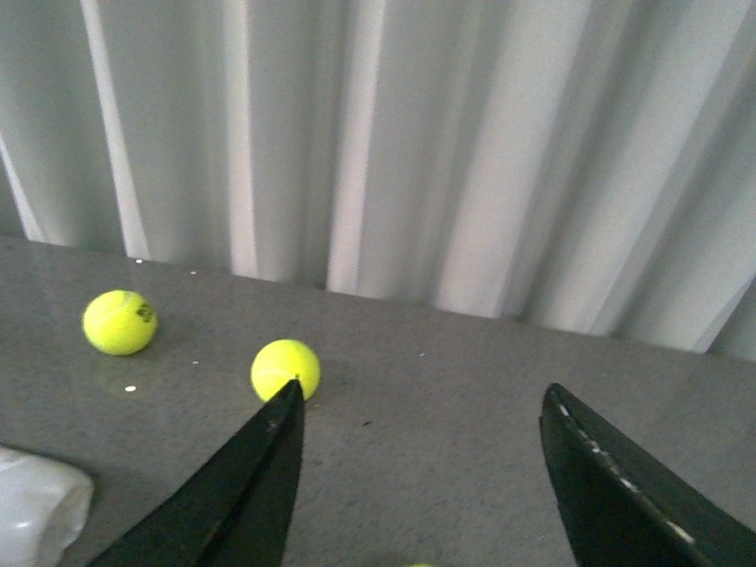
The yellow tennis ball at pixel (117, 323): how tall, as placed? Roughly 6 cm
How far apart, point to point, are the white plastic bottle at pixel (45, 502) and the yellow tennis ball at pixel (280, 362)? Roughly 20 cm
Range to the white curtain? Roughly 58 cm
